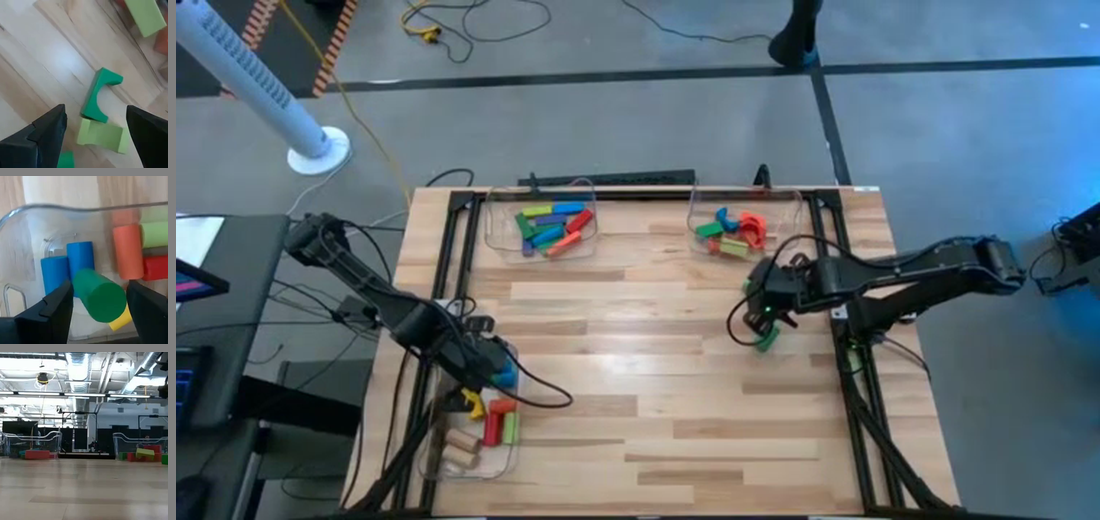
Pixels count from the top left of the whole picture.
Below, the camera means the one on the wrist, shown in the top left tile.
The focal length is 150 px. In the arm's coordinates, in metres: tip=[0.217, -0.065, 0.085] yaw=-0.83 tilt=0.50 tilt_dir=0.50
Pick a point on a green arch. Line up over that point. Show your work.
Green arch: at (93, 99)
Going straight down, the gripper lands at: (86, 108)
Gap right in the picture: about 0.009 m
Gap up in the picture: about 0.011 m
Picture right, in the arm's axes = (cos(yaw), sin(yaw)) = (cos(-0.83), sin(-0.83)) = (0.675, -0.738)
Picture up, in the arm's axes = (-sin(yaw), cos(yaw)) = (0.738, 0.675)
Move = gap right * picture right + gap up * picture up = 0.009 * (0.675, -0.738) + 0.011 * (0.738, 0.675) = (0.014, 0.001) m
Target = tip + move = (0.217, -0.065) + (0.014, 0.001) = (0.231, -0.064) m
Length of the move = sqrt(0.014^2 + 0.001^2) = 0.014 m
Lined up already (within 0.02 m)? 0.014 < 0.02, so yes
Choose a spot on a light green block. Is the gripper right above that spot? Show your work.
Light green block: at (101, 135)
Going straight down, the gripper lands at: (86, 108)
Gap right in the picture: about 0.019 m
Gap up in the picture: about -0.031 m
Picture right, in the arm's axes = (cos(yaw), sin(yaw)) = (cos(-0.83), sin(-0.83)) = (0.675, -0.738)
Picture up, in the arm's axes = (-sin(yaw), cos(yaw)) = (0.738, 0.675)
Move = gap right * picture right + gap up * picture up = 0.019 * (0.675, -0.738) + (-0.031) * (0.738, 0.675) = (-0.010, -0.035) m
Target = tip + move = (0.217, -0.065) + (-0.010, -0.035) = (0.207, -0.100) m
Length of the move = sqrt((-0.010)^2 + (-0.035)^2) = 0.036 m
Lined up (within 0.02 m)? 0.036 >= 0.02, so no
